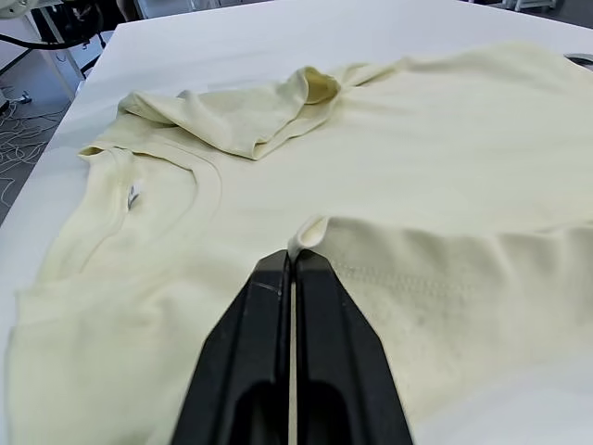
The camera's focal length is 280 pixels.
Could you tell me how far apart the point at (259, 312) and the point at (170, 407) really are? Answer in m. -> Approximately 0.061 m
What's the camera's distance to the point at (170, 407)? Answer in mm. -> Approximately 96 mm
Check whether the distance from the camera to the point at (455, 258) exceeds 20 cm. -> No
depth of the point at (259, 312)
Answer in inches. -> Approximately 2.6 in
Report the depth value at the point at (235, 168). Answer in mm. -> Approximately 209 mm
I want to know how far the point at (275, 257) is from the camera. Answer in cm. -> Approximately 8.8 cm
